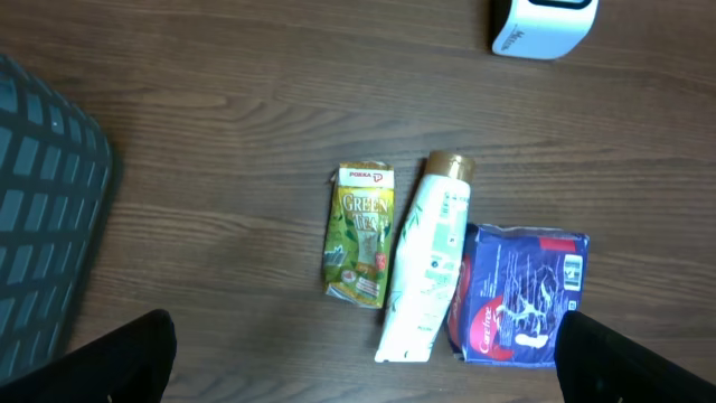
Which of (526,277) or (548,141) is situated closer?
(526,277)

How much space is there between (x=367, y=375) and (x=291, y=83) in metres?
0.32

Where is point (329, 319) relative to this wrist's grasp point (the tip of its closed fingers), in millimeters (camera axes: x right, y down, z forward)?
(-30, 87, 279)

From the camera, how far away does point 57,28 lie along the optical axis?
14.78 inches

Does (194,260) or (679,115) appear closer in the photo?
(194,260)

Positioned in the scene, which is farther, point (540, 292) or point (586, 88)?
point (586, 88)

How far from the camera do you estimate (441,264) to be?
1.150 feet

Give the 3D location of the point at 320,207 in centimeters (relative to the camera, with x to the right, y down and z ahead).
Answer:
(-4.1, 0.5, 38.3)

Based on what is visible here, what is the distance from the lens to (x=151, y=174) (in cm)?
37.1

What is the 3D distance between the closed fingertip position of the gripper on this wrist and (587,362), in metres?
0.05

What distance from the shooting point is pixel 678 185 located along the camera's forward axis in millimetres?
423

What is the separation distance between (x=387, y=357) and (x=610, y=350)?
11.63 inches

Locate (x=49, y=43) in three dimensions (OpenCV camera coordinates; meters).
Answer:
(-0.321, -0.166, 0.374)

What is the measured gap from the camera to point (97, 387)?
69 mm

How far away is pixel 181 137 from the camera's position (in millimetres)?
377

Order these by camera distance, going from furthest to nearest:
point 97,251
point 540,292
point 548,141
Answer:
point 548,141 → point 97,251 → point 540,292

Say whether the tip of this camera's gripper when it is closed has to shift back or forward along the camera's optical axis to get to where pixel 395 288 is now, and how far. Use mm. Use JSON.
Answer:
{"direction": "forward", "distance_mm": 257}

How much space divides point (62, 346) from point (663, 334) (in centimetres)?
63.2

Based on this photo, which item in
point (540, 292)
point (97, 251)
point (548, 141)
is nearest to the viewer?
point (540, 292)

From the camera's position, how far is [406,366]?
1.237 ft

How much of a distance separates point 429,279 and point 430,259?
19 mm

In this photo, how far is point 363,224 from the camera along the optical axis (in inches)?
13.30

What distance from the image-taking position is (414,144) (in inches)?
15.69

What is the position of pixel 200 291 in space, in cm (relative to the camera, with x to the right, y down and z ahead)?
(-16.0, 9.0, 36.5)

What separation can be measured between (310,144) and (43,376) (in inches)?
13.35

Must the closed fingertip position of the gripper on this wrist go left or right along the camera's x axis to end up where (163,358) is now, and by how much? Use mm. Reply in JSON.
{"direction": "left", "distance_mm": 48}

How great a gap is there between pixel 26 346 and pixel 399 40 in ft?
1.43
